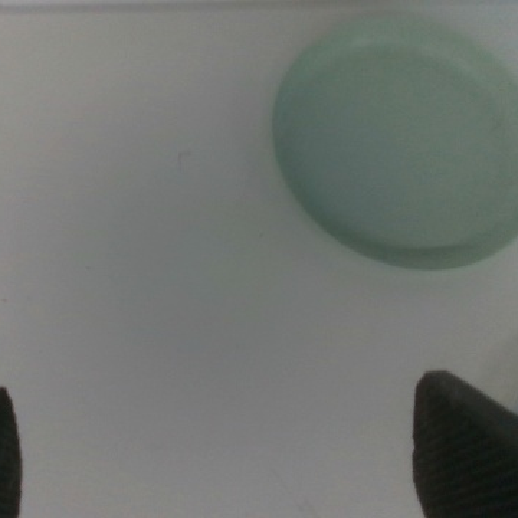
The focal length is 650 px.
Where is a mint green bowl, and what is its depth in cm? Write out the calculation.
Position in the image: (409, 148)
Edges: (312, 46), (508, 242)
Span in the image = sqrt((508 - 312)^2 + (242 - 46)^2) = 277 px
Actual span: about 19.2 cm
Distance = focal length * actual span / span in the image = 650 * 19.2 / 277 = 45.1 cm
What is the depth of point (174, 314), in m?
0.400
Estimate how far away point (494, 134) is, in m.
0.464
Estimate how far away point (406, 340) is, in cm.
40.9
